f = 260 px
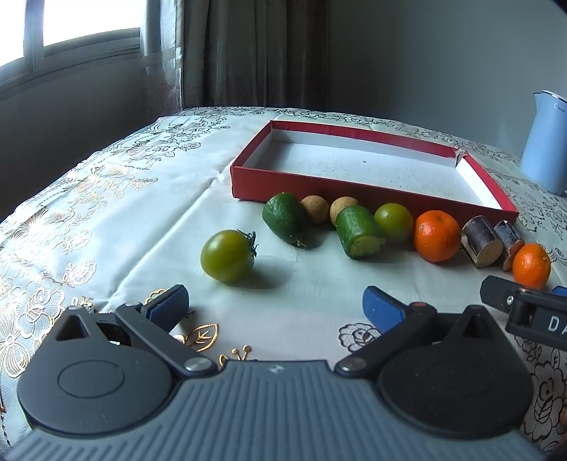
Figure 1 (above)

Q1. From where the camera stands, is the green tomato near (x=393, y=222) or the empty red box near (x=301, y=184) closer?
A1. the green tomato

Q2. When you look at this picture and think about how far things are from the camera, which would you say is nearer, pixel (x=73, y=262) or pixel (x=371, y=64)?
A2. pixel (x=73, y=262)

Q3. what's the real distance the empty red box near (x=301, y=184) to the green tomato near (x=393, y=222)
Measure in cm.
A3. about 8.4 cm

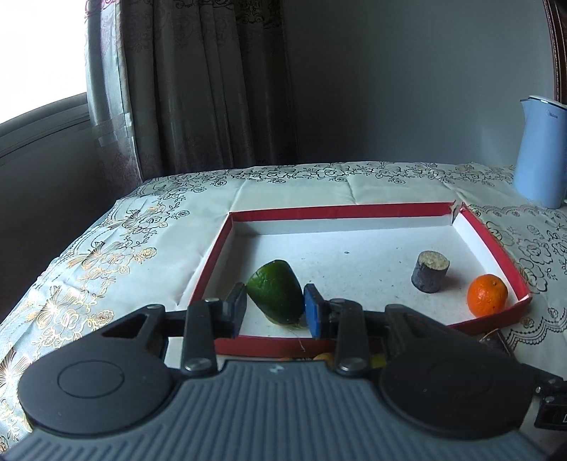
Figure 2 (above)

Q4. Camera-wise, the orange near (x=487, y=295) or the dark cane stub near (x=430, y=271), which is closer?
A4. the orange

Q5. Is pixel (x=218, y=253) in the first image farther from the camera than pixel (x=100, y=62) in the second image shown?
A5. nope

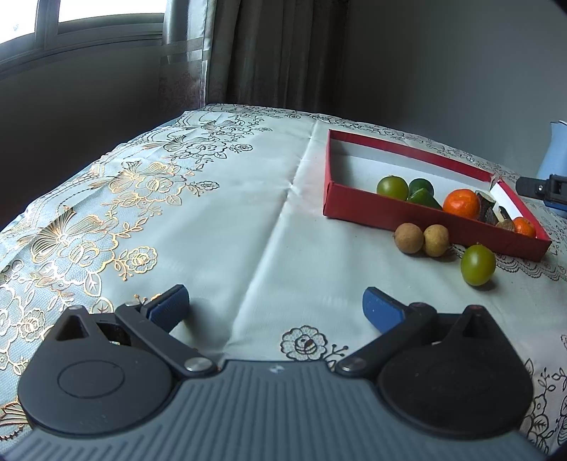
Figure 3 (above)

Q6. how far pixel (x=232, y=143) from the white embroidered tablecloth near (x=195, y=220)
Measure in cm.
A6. about 19.4 cm

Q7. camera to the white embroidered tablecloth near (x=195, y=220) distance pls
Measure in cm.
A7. about 21.6 cm

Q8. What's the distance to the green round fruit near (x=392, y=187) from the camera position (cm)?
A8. about 24.1 cm

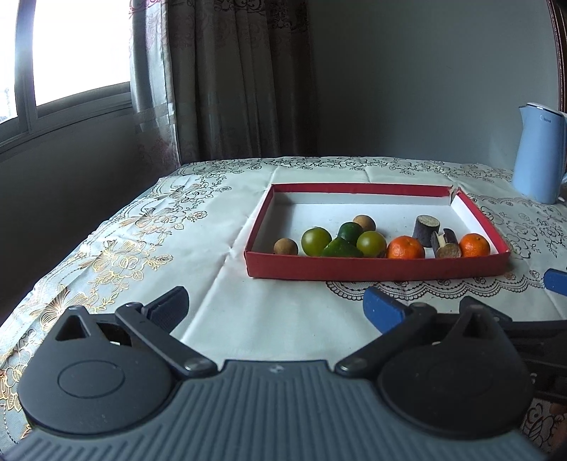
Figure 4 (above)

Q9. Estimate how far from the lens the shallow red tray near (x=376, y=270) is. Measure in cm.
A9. about 24.3 cm

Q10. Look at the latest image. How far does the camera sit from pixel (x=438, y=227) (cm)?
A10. about 28.0 cm

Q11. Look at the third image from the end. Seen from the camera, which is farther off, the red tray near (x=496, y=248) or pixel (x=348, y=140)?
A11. pixel (x=348, y=140)

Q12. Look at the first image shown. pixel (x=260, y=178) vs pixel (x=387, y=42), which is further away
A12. pixel (x=387, y=42)

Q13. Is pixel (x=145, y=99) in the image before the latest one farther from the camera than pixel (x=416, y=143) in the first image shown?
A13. yep

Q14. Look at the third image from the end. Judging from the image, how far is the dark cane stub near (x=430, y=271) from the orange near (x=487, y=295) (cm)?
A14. about 6.3 cm

